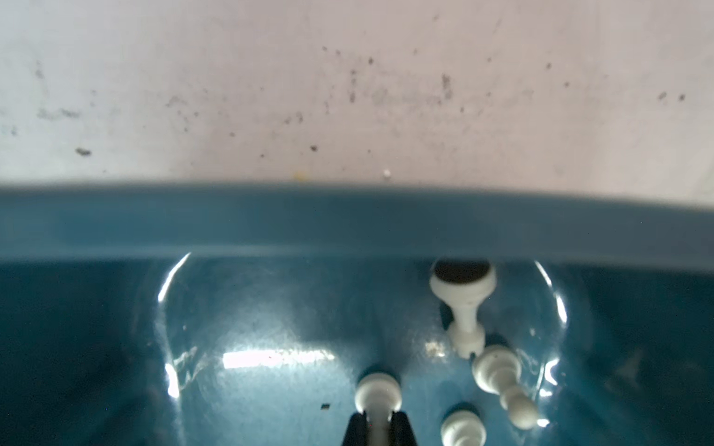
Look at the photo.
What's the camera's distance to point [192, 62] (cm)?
8.6
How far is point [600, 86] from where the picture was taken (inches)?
3.4
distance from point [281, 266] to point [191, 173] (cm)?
3.4
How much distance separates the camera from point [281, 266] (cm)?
9.4
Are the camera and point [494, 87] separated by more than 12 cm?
No
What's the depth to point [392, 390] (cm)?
9.9
